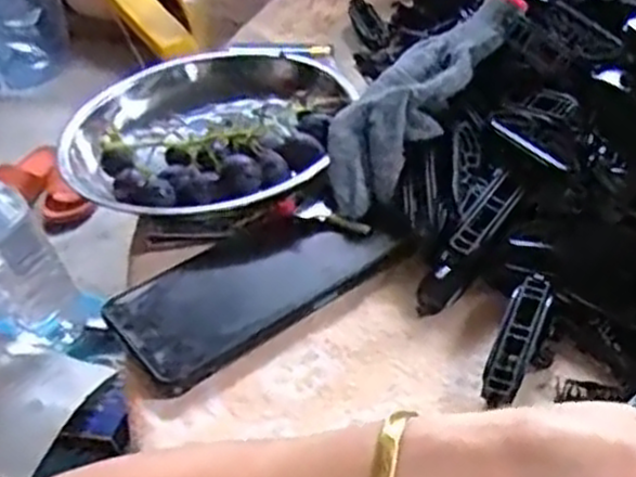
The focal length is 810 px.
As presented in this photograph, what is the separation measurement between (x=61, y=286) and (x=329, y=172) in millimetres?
414

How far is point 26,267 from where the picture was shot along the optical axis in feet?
2.549

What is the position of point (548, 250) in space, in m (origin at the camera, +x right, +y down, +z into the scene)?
(0.123, 0.006, 0.422)

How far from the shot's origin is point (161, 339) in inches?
17.35

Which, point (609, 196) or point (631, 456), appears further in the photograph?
point (609, 196)

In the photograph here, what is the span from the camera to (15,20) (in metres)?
2.364

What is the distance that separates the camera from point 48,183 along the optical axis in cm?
201.0

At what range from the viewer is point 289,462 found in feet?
0.970

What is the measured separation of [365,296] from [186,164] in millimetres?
154

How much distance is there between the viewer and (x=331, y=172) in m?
0.489

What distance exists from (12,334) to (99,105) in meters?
0.324

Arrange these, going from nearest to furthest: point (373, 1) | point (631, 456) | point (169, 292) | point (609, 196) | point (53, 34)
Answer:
point (631, 456) → point (609, 196) → point (169, 292) → point (373, 1) → point (53, 34)

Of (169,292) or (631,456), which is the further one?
(169,292)

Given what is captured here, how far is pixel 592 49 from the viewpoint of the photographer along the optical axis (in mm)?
462

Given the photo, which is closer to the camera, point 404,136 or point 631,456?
point 631,456

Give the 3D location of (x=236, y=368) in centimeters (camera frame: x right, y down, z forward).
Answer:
(-4.1, 6.8, 42.7)

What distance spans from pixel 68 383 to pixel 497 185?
469 mm

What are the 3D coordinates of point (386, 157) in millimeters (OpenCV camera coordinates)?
(41, -46, 474)

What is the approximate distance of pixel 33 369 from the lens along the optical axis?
0.760 metres

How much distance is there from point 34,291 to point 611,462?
0.652 meters

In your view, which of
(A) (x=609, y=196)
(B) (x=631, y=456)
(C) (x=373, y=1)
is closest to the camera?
(B) (x=631, y=456)

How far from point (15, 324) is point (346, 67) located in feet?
1.407

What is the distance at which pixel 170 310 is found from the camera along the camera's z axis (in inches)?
17.90
